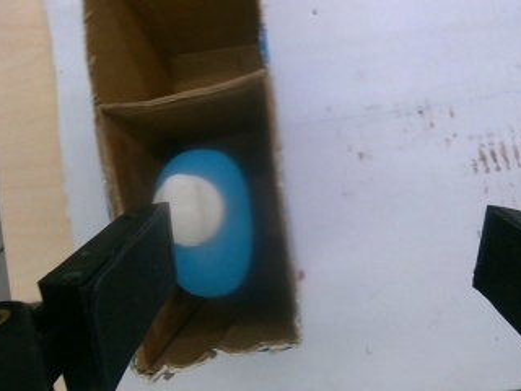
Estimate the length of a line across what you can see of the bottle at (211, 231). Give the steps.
Actual size ≈ 8.5 cm
Edge pixels: (189, 150), (229, 294)
Size in the image = √((229 − 189)² + (294 − 150)²) = 149 px
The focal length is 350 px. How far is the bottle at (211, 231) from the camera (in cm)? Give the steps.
Distance = focal length × actual size ÷ size in the image = 350 × 8.5 ÷ 149 = 20.0 cm
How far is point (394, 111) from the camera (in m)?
0.36
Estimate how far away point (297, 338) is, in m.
0.19
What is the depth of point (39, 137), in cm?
37.9
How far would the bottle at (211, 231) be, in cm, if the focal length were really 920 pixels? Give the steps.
Distance = focal length × actual size ÷ size in the image = 920 × 8.5 ÷ 149 = 52.5 cm
